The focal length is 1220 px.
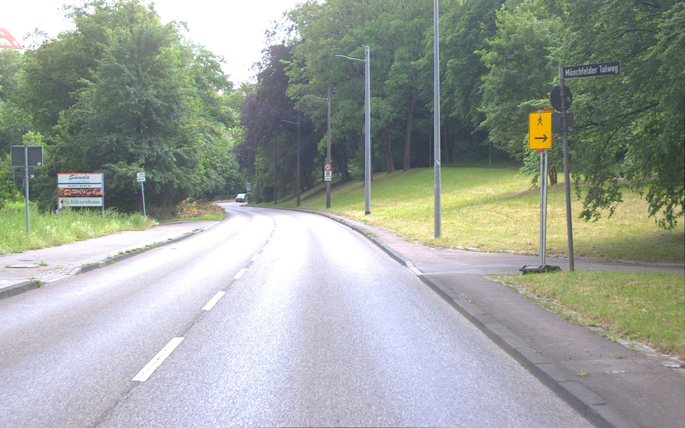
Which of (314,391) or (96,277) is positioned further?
(96,277)

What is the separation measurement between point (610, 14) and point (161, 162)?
53792mm

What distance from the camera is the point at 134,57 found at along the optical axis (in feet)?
241

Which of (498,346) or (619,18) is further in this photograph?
(619,18)

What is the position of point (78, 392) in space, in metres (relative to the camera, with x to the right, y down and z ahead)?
(-2.06, 1.43, 9.60)

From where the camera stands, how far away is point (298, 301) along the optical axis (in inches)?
694

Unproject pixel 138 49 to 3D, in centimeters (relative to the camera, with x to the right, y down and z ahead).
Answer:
(-1204, -947, 7288)

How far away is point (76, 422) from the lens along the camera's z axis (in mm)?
8226

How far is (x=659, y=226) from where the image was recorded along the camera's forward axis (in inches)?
1246

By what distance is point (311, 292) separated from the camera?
1932 centimetres

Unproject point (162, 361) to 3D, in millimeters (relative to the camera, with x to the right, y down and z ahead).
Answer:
(-1642, 1390, 11291)

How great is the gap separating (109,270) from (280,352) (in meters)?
15.3

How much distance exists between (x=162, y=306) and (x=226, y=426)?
9.17 meters

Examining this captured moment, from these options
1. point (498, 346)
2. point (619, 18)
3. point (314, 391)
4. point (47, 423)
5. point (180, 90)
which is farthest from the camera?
point (180, 90)

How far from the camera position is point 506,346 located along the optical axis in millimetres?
12166

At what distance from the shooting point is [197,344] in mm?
12718

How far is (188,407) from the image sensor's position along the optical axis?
29.2 ft

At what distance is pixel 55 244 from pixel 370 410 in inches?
1052

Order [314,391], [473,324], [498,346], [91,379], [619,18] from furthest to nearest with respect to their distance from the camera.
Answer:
[619,18] → [473,324] → [498,346] → [91,379] → [314,391]

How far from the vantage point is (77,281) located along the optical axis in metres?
22.7

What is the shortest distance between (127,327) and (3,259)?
47.6ft

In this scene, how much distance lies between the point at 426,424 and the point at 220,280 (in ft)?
46.4

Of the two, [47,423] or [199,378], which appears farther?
[199,378]
